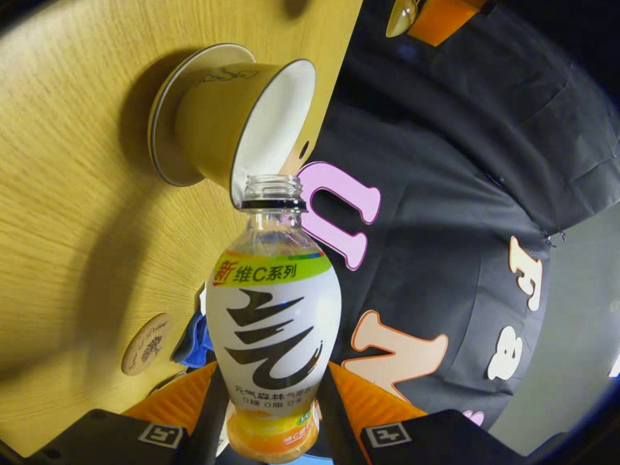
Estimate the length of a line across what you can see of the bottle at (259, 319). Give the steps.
True size ≈ 5.4 cm
Endpoints: (207, 319), (339, 319)
Size in the image = 339 - 207 = 132 px
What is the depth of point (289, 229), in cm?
10.6
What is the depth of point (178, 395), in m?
0.092
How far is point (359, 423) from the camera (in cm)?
7.5
